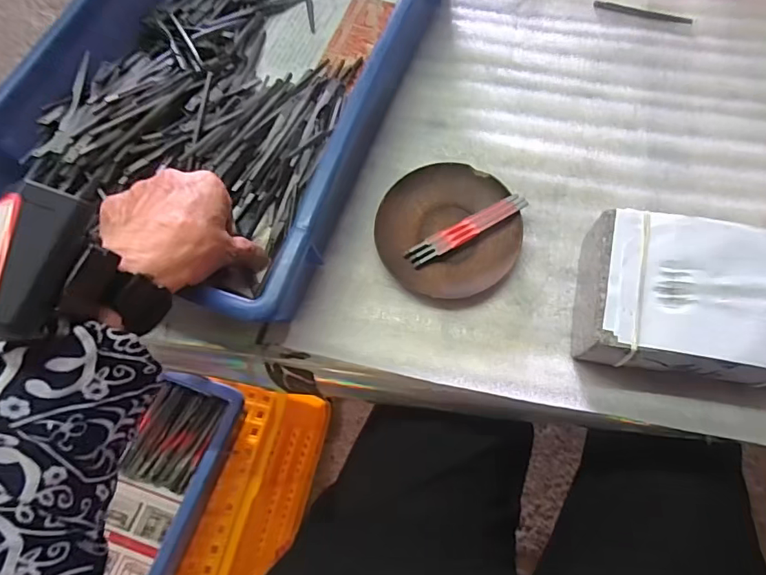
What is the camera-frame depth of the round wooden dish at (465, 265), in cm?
39.0
